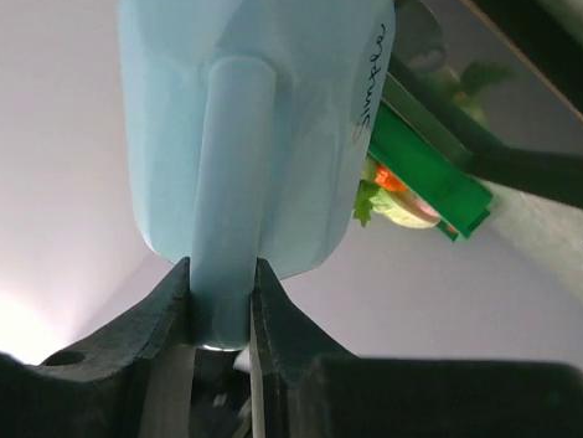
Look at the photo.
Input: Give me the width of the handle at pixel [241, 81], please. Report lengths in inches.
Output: Looks like 0.6 inches.
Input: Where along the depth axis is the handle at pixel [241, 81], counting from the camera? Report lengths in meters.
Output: It's roughly 0.106 meters from the lens.
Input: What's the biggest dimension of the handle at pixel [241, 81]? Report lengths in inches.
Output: I'd put the handle at pixel [241, 81] at 2.7 inches.
